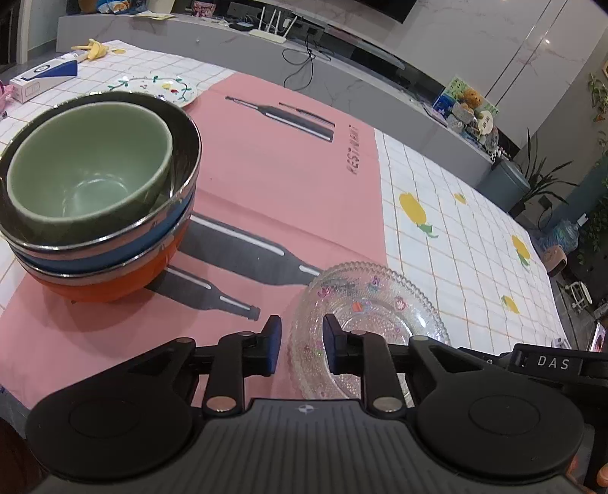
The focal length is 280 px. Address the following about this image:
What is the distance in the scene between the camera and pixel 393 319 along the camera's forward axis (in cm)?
20.9

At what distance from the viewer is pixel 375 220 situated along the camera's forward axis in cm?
31.4

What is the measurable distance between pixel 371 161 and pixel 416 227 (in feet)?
0.419

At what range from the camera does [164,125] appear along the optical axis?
12.9 centimetres

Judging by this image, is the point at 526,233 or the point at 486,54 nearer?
the point at 526,233

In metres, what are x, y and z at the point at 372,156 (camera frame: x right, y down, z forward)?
(0.105, -0.150, 0.413)

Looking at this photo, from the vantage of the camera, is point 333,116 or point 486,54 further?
point 486,54

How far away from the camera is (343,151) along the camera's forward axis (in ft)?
1.253

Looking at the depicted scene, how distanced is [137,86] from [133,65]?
12.0 cm

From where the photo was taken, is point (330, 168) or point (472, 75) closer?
point (330, 168)

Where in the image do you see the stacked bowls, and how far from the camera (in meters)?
(94,198), 0.137 meters

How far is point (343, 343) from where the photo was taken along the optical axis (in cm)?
10.2

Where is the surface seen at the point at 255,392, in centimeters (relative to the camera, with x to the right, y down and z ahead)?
(-2.9, 8.4, 15.4)

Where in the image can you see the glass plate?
[374,300]

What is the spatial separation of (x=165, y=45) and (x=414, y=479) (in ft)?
5.815

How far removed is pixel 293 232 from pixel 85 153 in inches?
7.20

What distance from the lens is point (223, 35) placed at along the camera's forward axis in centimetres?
106.4

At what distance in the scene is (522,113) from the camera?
1.229 meters

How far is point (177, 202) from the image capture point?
11.9 centimetres
